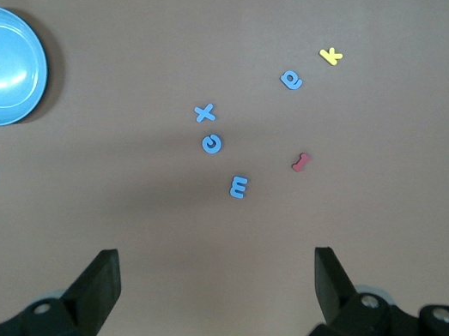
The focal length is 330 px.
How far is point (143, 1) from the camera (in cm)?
54.5
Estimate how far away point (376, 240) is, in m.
0.58
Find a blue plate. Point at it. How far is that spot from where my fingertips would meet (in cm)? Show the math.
Where the fingertips would meet: pixel (217, 253), depth ≈ 16.4 cm
Blue plate: pixel (3, 56), depth ≈ 56.3 cm
Forward = object depth - fingertip depth = 56.3 - 16.4 = 39.9 cm
Right of the fingertips ≈ -39.3 cm
Down from the fingertips ≈ -19.1 cm
Distance = √(forward² + right² + down²) = √(39.9² + (-39.3)² + (-19.1)²) = 59.2 cm
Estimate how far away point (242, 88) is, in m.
0.56
